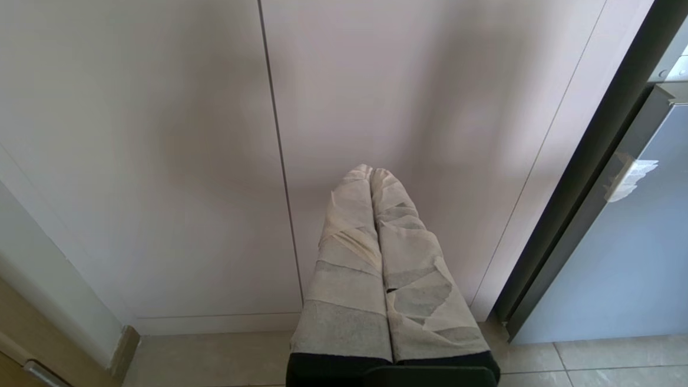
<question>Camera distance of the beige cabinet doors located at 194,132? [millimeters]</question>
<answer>609 millimeters</answer>
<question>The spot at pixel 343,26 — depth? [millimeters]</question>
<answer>519 millimeters</answer>
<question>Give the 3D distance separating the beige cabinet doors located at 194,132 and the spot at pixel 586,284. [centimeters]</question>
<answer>86.2 centimeters</answer>
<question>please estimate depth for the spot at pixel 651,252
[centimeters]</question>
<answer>79.9 centimeters</answer>
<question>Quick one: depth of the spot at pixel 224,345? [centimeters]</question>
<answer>104.1 centimeters</answer>
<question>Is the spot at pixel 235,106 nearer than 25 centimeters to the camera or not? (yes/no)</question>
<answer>no</answer>
